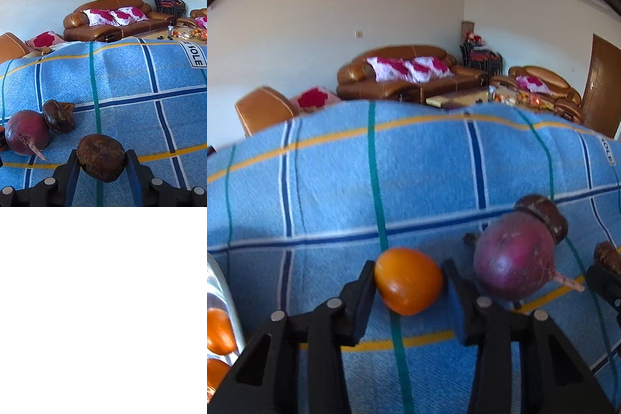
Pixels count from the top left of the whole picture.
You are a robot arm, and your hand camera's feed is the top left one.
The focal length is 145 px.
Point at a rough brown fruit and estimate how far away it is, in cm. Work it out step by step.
Pixel: (101, 156)
Endpoints: (77, 145), (124, 168)
Size in the image = √((124 − 77)² + (168 − 145)²) = 52 px
True size ≈ 3.9 cm
Distance = focal length × true size / size in the image = 145 × 3.9 / 52 = 10.9 cm
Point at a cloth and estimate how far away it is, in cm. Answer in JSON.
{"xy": [147, 95], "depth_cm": 17.7}
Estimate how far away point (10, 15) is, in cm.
148.4
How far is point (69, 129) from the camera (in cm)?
16.2
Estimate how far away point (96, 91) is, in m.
0.18
